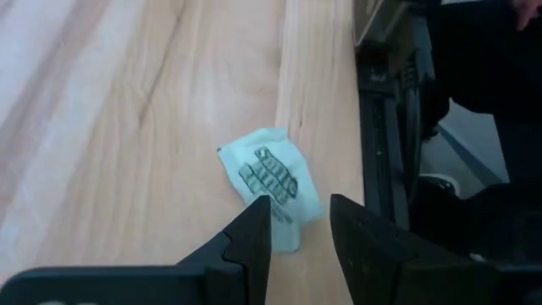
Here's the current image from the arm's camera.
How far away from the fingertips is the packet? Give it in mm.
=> 12 mm
